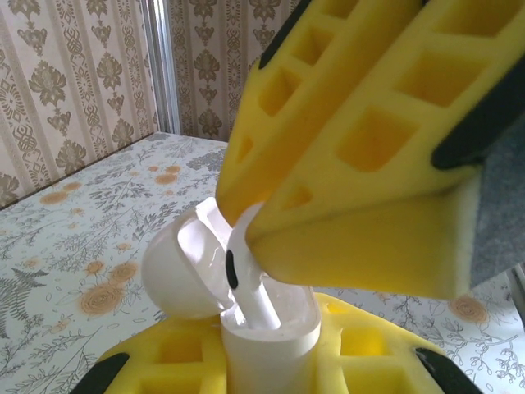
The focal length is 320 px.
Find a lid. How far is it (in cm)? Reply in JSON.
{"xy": [184, 281], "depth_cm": 5.9}
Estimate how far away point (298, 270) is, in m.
0.061
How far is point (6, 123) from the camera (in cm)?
49.0
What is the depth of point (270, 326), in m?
0.062
